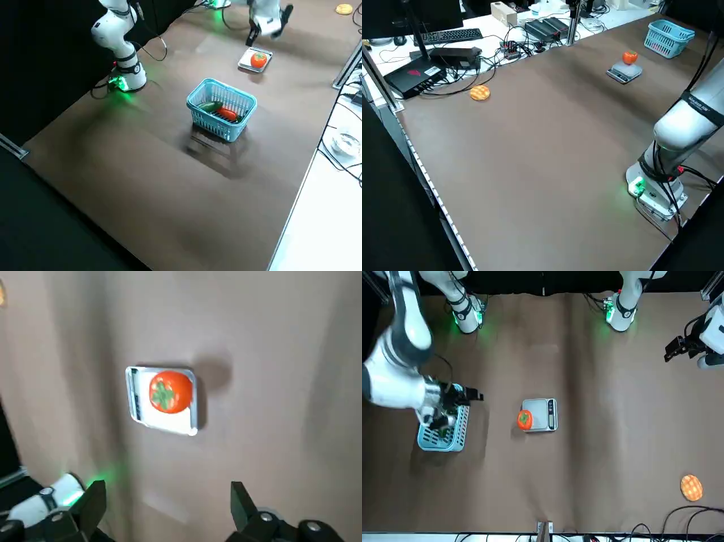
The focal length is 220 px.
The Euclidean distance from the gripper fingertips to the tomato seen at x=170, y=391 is 10 in.
